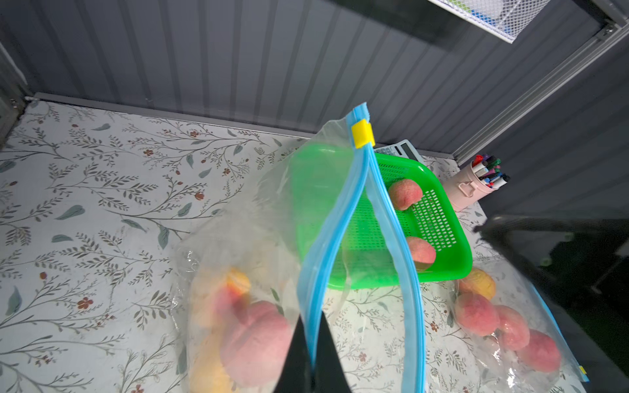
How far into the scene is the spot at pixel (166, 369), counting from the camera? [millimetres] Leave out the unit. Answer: 287
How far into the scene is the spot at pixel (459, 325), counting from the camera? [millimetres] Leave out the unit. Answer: 459
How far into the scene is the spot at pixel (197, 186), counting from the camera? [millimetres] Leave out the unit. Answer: 422
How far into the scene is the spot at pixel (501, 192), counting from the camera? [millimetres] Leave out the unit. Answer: 725
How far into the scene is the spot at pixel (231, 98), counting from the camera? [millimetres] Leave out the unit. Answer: 489
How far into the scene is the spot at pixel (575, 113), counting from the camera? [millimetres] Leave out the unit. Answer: 577
